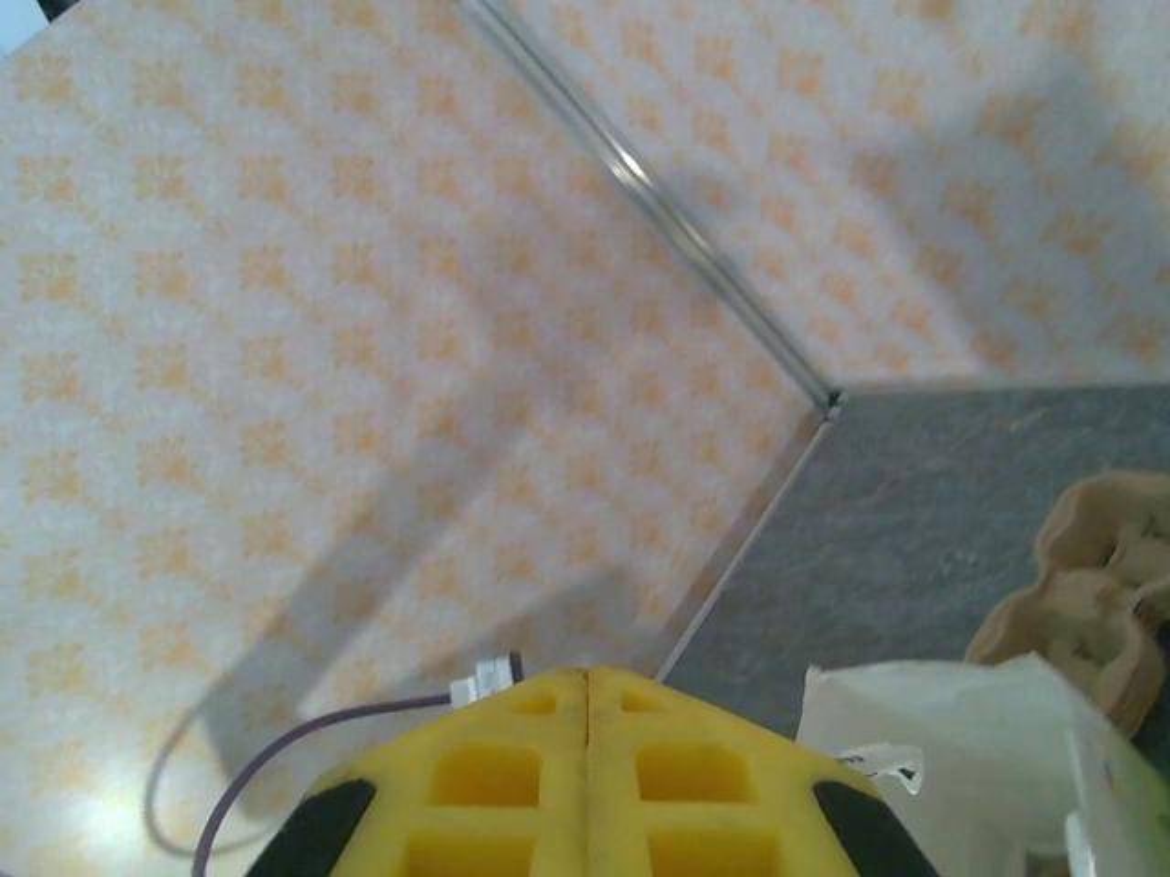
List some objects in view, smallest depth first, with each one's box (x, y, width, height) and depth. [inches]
1. white paper bag: [797, 658, 373, 219]; 14.6 in
2. brown egg carton: [965, 471, 205, 263]; 19.2 in

